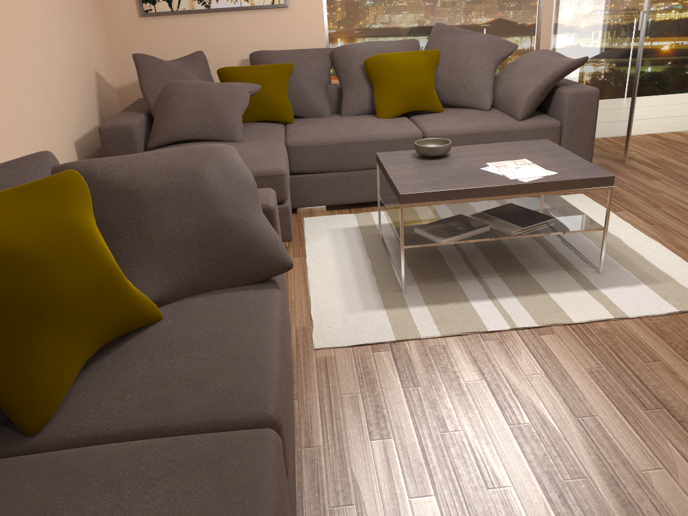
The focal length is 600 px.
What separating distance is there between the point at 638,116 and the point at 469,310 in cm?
503

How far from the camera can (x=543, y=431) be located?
2165 mm

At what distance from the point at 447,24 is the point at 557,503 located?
4582 mm

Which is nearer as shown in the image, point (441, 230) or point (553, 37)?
point (441, 230)

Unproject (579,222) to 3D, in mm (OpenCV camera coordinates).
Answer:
(1287, -193, 3256)

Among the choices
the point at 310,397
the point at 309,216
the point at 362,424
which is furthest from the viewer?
the point at 309,216

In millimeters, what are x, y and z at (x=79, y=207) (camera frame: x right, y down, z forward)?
(-780, -150, 1757)

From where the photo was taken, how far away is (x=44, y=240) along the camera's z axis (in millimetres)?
1569

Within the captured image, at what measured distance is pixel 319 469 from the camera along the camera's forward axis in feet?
6.75

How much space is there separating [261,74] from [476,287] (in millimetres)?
2660

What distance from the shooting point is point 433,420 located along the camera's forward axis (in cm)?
225

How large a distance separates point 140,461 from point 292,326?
1629mm

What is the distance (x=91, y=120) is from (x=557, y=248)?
352 centimetres

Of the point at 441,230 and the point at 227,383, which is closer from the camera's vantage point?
the point at 227,383

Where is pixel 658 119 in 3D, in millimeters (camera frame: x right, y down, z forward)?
(3456, -1519, 6557)

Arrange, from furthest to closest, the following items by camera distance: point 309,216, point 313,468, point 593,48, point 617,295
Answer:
point 593,48 → point 309,216 → point 617,295 → point 313,468

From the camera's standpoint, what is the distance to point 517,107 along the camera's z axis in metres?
4.37

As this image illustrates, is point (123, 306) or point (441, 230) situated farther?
point (441, 230)

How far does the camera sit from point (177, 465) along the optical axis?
4.33 feet

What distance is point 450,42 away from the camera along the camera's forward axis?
15.9ft

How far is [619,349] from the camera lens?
2.60 m

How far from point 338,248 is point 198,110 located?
56.6 inches

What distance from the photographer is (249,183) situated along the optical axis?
7.43 ft
